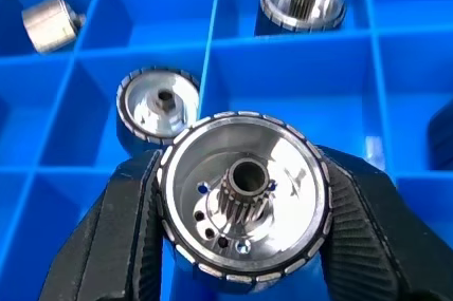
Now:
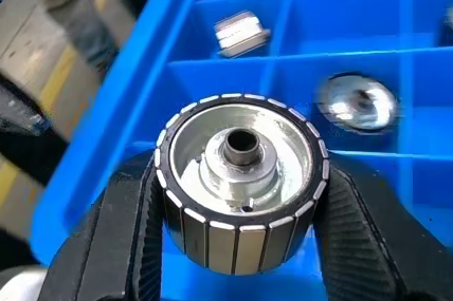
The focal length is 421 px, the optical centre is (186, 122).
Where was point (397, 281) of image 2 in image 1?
on the gripper
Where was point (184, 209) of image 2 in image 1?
moved
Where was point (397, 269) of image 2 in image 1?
on the gripper
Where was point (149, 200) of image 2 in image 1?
on the gripper
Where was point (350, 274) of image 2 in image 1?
on the gripper
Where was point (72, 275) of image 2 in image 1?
on the gripper
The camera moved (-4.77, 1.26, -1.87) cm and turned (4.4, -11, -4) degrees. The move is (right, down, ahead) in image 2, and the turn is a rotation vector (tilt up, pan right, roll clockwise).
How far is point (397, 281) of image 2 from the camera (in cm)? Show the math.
In image 1: it moves with the camera, so can't triangulate
Depth by eye ≈ 6.0 cm
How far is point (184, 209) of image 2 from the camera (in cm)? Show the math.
In image 1: it moved, so can't triangulate
Depth by eye ≈ 8.0 cm
